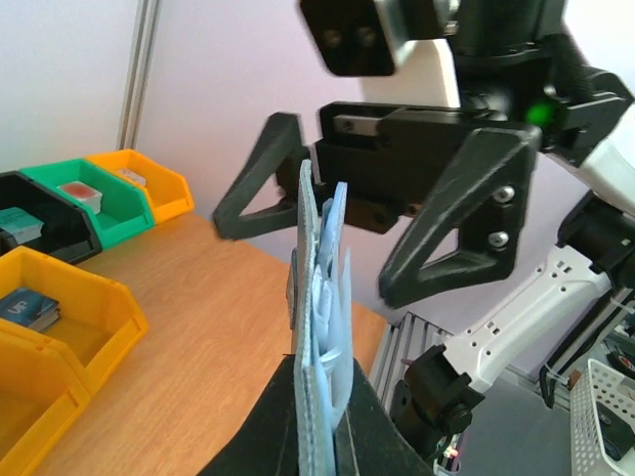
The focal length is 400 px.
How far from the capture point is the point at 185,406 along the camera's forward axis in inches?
18.81

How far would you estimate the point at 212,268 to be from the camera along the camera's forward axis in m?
0.723

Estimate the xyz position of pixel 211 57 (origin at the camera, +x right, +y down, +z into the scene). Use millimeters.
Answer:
(-207, -351, 775)

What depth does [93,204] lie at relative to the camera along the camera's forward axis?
2.314ft

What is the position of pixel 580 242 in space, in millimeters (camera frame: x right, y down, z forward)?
(289, 4, 439)

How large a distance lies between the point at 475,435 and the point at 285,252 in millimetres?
476

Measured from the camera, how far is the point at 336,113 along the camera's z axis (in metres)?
0.218

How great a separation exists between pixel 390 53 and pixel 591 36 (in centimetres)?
58.5

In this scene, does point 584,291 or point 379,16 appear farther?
point 584,291

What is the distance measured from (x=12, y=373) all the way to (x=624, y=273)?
62.9cm

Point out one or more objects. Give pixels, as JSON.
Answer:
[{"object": "card holder", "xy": [321, 302]}]

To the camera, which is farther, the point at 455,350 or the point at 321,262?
the point at 455,350

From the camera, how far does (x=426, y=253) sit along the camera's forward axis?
0.459 feet

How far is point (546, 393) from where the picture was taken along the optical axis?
0.746 metres

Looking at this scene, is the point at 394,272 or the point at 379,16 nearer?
the point at 394,272

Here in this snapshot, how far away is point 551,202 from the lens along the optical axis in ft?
2.180

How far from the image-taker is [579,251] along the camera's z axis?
17.28 inches

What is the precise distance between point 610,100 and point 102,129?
2.846ft
